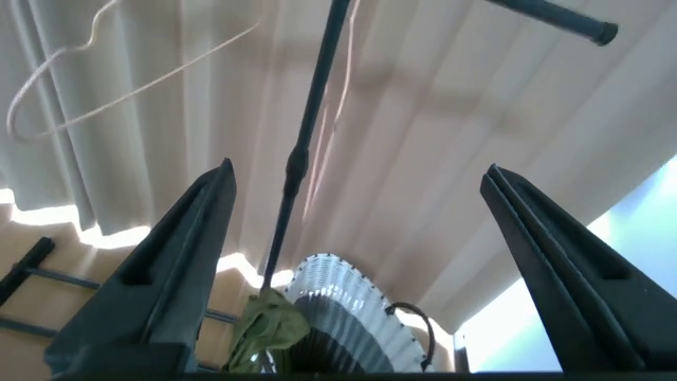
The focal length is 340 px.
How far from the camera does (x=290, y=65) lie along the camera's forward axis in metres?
0.76

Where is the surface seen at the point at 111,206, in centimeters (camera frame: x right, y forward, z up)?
(-72.3, 109.9, -5.1)

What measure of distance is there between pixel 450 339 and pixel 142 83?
126.7 cm

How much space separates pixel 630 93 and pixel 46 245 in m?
1.60

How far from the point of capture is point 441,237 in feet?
3.38

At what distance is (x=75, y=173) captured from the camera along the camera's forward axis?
1.00 metres

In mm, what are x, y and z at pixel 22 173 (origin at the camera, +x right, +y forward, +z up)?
(-947, 1029, 55)

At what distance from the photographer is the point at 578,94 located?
731mm

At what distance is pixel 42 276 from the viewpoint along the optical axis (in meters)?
1.01

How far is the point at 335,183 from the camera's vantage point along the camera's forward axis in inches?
38.77

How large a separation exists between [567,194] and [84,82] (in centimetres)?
119.2

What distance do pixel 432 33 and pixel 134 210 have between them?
3.360 feet

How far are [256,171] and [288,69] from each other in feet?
1.07

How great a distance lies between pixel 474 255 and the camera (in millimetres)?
1027

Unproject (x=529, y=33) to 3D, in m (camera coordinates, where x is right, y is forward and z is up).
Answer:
(0.384, 0.683, 0.315)

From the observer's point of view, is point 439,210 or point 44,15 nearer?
point 44,15

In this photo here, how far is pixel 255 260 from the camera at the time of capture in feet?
4.01

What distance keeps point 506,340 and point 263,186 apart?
838 mm

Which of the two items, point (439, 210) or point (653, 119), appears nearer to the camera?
point (653, 119)

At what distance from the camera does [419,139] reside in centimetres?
87.1

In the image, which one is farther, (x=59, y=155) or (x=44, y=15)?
(x=59, y=155)
